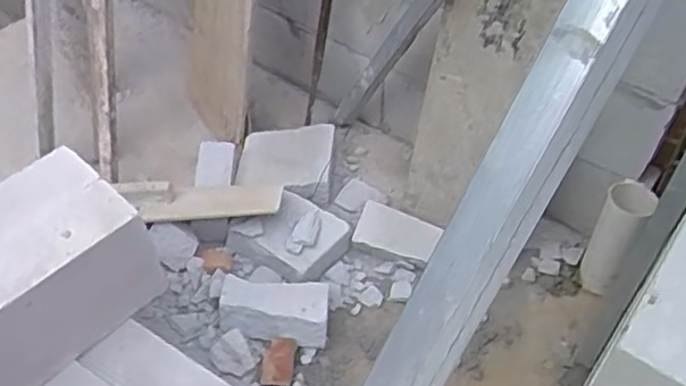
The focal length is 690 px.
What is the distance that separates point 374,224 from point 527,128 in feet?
3.071

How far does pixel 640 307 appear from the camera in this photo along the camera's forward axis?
0.651 m

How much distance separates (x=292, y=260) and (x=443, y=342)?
88.6cm

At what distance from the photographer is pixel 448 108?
4.089 feet

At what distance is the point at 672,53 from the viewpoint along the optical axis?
991mm

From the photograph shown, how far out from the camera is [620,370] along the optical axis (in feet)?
2.104

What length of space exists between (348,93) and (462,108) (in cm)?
35.1

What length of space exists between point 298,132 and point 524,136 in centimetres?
110.4

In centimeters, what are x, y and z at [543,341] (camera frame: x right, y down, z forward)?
(35.9, 26.5, 124.1)

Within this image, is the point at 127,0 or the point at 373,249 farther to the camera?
the point at 127,0

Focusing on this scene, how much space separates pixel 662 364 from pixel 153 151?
50.52 inches

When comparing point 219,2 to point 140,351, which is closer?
point 140,351

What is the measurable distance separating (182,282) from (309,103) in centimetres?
53.3

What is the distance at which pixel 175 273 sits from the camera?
132.2cm

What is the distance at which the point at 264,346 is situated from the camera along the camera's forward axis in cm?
123.7

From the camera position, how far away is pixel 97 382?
100.7 cm

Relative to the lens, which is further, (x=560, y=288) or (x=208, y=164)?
(x=208, y=164)

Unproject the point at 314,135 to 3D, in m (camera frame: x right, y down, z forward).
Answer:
(-0.061, -0.121, 1.467)

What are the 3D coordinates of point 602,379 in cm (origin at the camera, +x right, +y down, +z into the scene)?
(25.0, 18.0, 66.7)

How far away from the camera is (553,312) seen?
1.273 meters

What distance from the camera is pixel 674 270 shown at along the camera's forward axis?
669 millimetres

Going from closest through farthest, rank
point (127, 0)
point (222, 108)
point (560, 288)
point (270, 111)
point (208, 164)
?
1. point (560, 288)
2. point (208, 164)
3. point (222, 108)
4. point (270, 111)
5. point (127, 0)

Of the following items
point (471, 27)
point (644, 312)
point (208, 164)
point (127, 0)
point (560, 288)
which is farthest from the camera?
point (127, 0)
